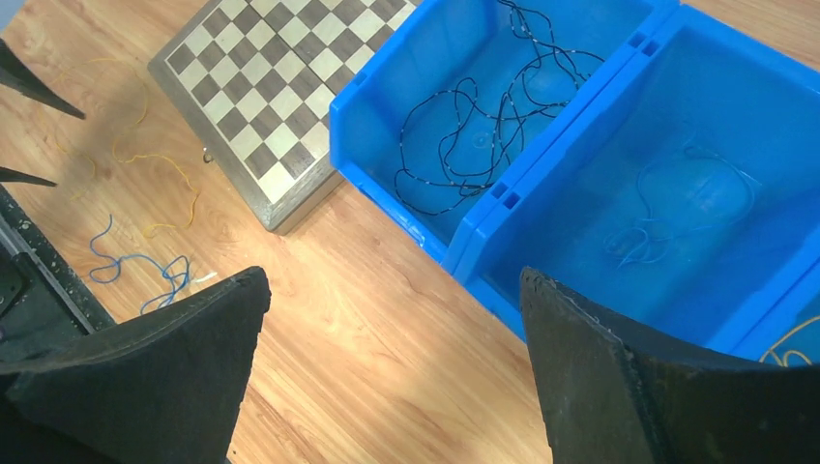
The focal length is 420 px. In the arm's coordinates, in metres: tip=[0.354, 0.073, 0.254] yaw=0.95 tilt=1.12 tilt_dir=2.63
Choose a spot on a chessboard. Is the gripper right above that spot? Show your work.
Chessboard: pixel (251, 72)
Going straight down, the gripper lands at: (457, 307)
Offset right in the image ≈ -0.218 m
Offset up in the image ≈ 0.258 m
Image right, in the arm's axes = (cos(yaw), sin(yaw)) = (cos(0.95), sin(0.95)) = (0.582, 0.813)
Image up, in the arm's axes = (-sin(yaw), cos(yaw)) = (-0.813, 0.582)
Move = offset right · image right + offset up · image up = -0.218 · (0.582, 0.813) + 0.258 · (-0.813, 0.582) = (-0.337, -0.027) m
New position = tip + move = (0.354, 0.073) + (-0.337, -0.027) = (0.017, 0.046) m
Distance to move = √((-0.337)² + (-0.027)²) = 0.338 m
Lined up (within 0.02 m)? 0.338 ≥ 0.02, so no
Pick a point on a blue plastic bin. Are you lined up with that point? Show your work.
Blue plastic bin: pixel (698, 123)
Going straight down, the gripper lands at: (457, 307)
Offset right in the image ≈ 0.201 m
Offset up in the image ≈ 0.141 m
Image right, in the arm's axes = (cos(yaw), sin(yaw)) = (cos(0.95), sin(0.95)) = (0.582, 0.813)
Image up, in the arm's axes = (-sin(yaw), cos(yaw)) = (-0.813, 0.582)
Move = offset right · image right + offset up · image up = 0.201 · (0.582, 0.813) + 0.141 · (-0.813, 0.582) = (0.002, 0.245) m
New position = tip + move = (0.354, 0.073) + (0.002, 0.245) = (0.356, 0.318) m
Distance to move = √(0.002² + 0.245²) = 0.245 m
Lined up (within 0.02 m)? 0.245 ≥ 0.02, so no
